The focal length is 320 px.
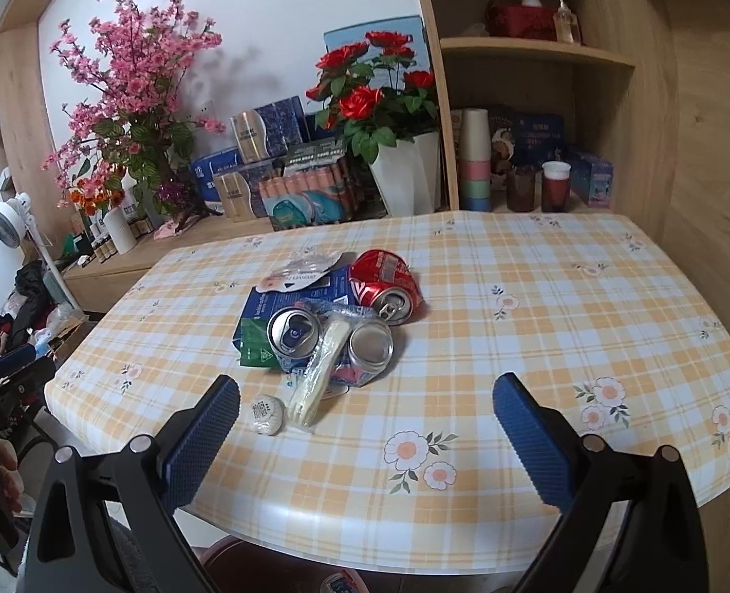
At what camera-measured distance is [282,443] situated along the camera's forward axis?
27.6 cm

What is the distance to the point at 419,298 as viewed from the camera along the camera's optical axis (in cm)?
38.6

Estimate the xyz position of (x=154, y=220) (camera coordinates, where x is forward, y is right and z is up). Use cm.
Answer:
(114.6, -92.9, 33.0)

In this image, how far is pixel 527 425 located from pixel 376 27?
0.90 metres

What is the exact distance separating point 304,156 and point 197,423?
2.630 feet

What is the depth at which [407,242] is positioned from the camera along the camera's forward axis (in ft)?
1.81

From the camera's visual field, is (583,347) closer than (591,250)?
Yes

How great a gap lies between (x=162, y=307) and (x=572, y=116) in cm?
114.0

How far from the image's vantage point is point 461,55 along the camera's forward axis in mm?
533

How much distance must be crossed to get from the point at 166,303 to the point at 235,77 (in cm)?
80.7

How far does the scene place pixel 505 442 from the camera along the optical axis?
0.771 ft

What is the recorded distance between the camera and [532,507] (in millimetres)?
181

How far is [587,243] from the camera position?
0.45 metres

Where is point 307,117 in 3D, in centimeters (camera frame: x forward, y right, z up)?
(78.7, -16.3, 50.7)

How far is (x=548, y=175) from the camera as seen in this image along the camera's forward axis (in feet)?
1.81

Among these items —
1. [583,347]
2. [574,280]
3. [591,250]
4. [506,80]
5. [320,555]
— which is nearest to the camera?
[320,555]

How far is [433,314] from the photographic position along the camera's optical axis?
38.6 centimetres

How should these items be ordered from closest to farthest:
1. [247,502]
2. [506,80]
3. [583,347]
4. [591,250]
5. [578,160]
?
[247,502] < [583,347] < [591,250] < [578,160] < [506,80]

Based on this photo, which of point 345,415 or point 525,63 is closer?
point 345,415

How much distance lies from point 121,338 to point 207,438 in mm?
577

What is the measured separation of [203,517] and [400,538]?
0.630 feet

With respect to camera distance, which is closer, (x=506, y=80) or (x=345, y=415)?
(x=345, y=415)

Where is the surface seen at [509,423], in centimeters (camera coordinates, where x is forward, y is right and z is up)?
(9.5, 5.0, -4.4)
